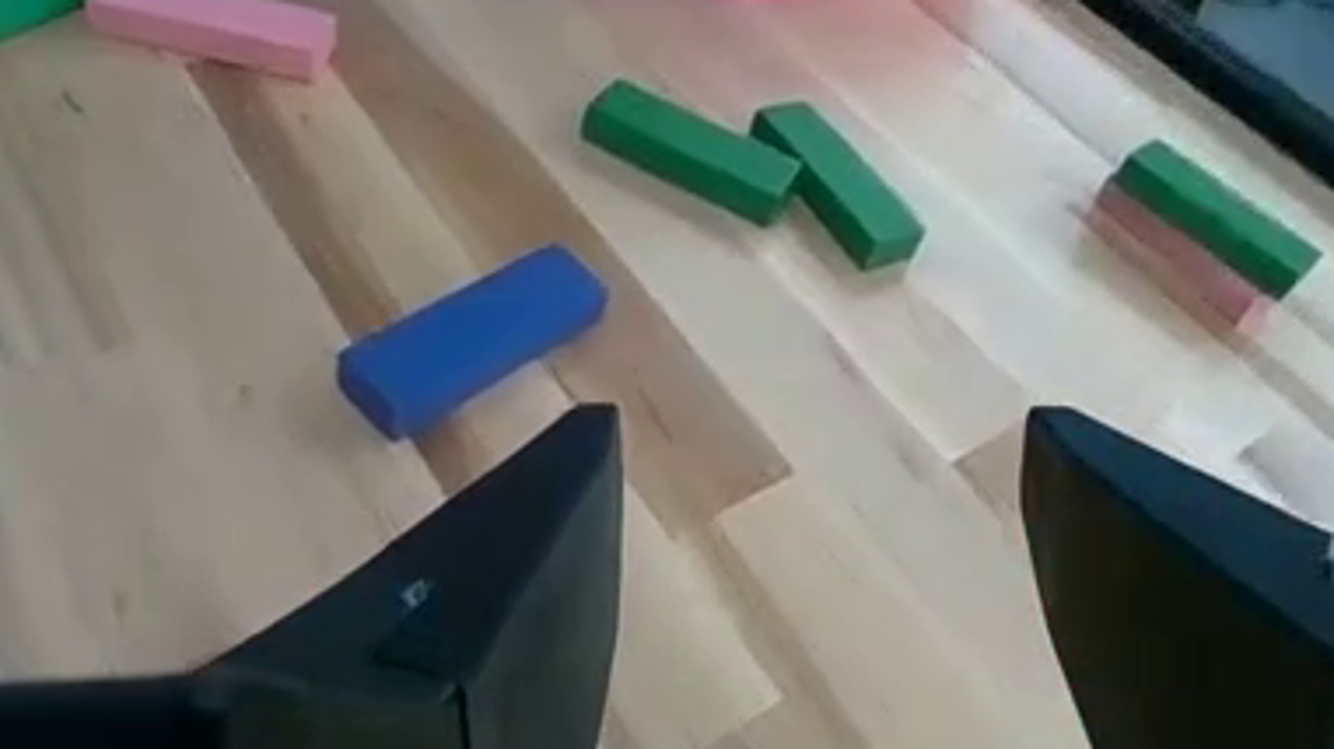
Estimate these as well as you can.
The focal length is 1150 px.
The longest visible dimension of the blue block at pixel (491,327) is 7.4 cm.
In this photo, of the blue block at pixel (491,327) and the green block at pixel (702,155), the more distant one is the green block.
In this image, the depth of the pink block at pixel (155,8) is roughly 37.4 cm.
